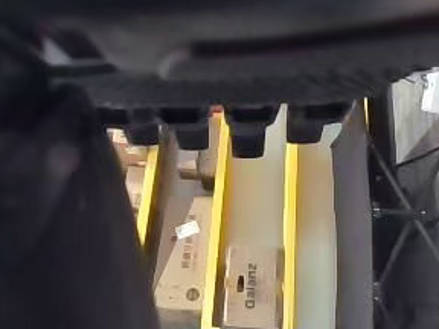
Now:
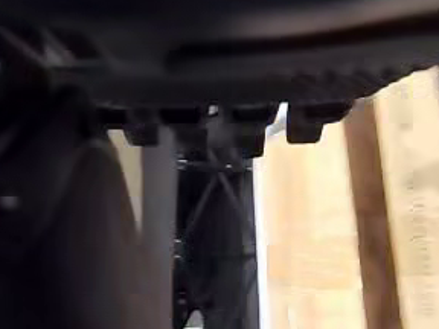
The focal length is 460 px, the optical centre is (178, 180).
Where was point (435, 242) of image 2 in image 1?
out of view
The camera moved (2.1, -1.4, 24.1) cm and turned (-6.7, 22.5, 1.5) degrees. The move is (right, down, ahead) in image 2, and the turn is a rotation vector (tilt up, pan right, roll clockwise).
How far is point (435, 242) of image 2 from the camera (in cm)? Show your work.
Same point in image 1: out of view, so can't triangulate
Depth ≈ 24.2 cm
